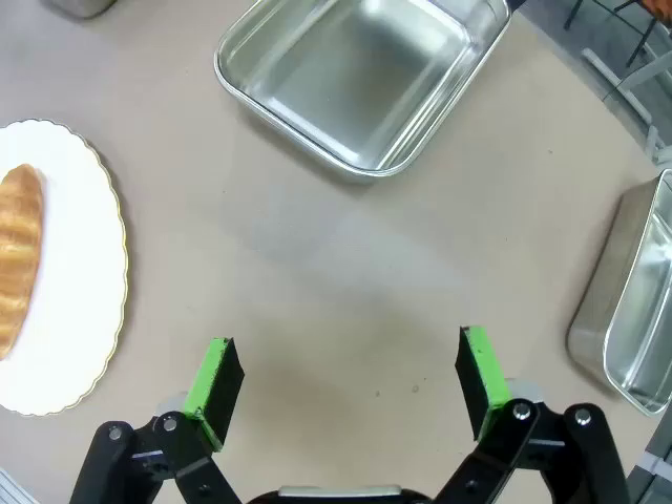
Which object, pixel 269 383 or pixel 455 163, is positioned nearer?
pixel 269 383

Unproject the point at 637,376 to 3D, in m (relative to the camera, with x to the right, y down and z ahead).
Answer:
(0.274, 0.106, 0.255)

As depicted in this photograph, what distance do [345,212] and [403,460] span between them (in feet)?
0.56

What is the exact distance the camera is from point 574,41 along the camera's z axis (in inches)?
48.05

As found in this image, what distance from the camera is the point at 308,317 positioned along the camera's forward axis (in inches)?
8.99

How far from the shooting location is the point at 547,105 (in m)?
0.26

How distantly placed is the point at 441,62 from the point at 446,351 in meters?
0.20

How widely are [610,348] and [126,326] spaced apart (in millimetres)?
367

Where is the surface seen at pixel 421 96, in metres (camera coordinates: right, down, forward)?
(0.058, -0.112, 0.240)

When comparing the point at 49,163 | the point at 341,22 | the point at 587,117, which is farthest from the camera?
the point at 587,117

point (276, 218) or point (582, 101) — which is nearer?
point (276, 218)

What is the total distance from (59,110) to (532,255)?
1.203ft

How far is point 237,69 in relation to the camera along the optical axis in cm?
20.1

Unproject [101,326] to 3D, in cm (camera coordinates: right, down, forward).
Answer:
(-14.5, 4.1, 20.1)

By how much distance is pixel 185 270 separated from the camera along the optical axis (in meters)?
0.22

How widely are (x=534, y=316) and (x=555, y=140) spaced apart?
0.457 feet

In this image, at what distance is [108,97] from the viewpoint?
0.22 meters

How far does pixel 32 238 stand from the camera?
195mm

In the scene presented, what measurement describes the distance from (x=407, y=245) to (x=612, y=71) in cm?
176.9

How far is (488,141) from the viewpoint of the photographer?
0.815ft

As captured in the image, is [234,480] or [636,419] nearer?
[234,480]

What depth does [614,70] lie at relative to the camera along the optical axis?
123.7cm

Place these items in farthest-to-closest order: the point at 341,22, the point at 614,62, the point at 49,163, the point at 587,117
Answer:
the point at 614,62 > the point at 587,117 > the point at 341,22 > the point at 49,163
